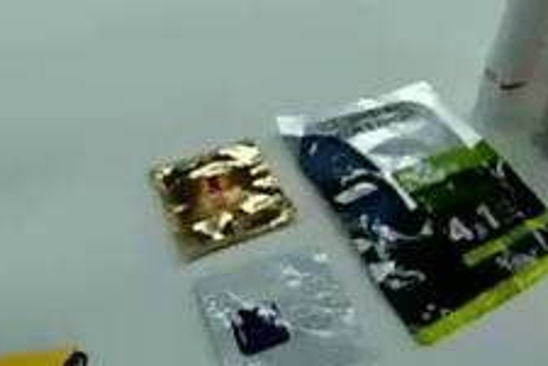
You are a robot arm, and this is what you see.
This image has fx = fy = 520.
> Starting above the green packet at column 451, row 233, does the gripper need to move left in the image to reach the gold foil packet at column 225, row 201?
yes
> If the camera were level and pointing due south, would the green packet at column 451, row 233 be toward the east or west?
west
> Is the statement that the gold foil packet at column 225, row 201 outsizes the green packet at column 451, row 233 in real life untrue?
yes
